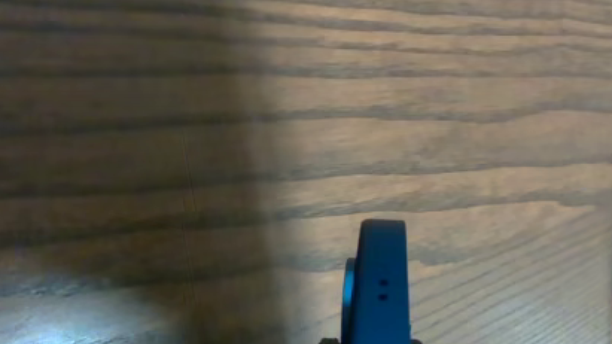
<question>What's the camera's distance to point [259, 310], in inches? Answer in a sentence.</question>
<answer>The distance from the camera to point [259, 310] is 5.4 inches.</answer>
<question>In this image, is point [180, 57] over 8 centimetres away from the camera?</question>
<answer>yes</answer>
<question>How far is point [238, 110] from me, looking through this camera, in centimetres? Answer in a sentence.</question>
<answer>Measured from the camera, point [238, 110] is 13.0 centimetres away.</answer>
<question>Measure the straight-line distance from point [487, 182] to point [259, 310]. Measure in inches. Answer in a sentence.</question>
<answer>Point [487, 182] and point [259, 310] are 3.9 inches apart.</answer>
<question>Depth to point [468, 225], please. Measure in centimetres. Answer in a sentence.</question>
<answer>From the lens, point [468, 225] is about 17.8 centimetres away.</answer>
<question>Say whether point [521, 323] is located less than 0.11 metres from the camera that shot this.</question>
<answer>no</answer>
